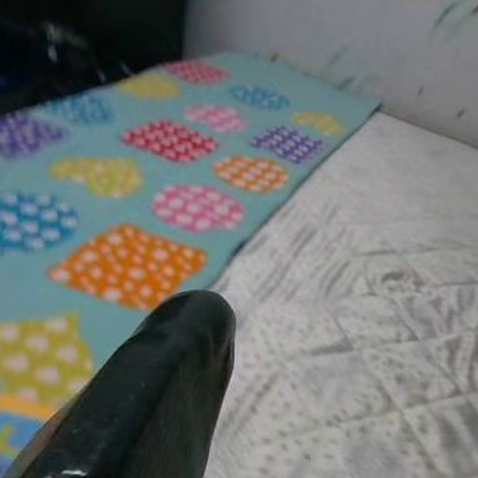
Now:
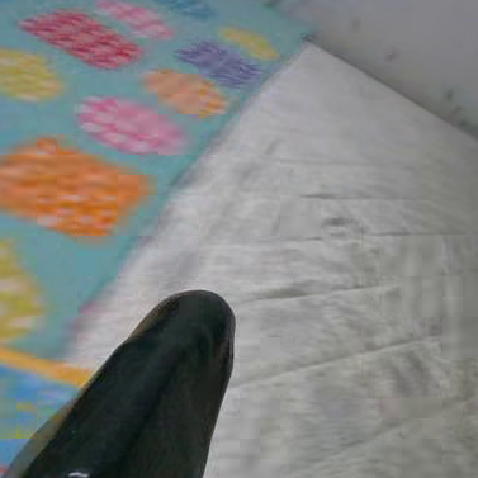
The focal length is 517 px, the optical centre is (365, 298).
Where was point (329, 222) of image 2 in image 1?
[386, 277]
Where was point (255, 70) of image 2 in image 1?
[320, 144]
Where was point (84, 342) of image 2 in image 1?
hidden
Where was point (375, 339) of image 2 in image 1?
[427, 392]
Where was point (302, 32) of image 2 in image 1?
[369, 105]
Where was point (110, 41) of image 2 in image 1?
[192, 139]
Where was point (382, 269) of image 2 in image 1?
[441, 320]
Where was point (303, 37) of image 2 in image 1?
[371, 110]
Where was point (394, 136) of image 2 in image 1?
[465, 188]
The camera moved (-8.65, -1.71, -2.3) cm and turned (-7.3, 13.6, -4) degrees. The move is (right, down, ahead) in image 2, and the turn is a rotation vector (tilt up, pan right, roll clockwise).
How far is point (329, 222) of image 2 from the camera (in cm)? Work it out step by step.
Same point in image 1: (386, 277)
Lens distortion: small
Corrected for the turn = (386, 277) rotated by (7.3, -13.6, 4) degrees = (265, 206)
Disparity in x = 265 - 329 = -64 px
Pixels from centre = 265 - 365 = -100 px
Depth = (focal length · move right - pixels from centre · move ahead) / disparity = (517 · (-8.65) - (-100) · (-2.3)) / (-64) = (-4472.05 - 230) / (-64) = -4702.05 / (-64) = 73.5 cm
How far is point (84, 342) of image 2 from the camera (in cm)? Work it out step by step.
Same point in image 1: hidden, so can't triangulate
Depth ≈ 43.1 cm
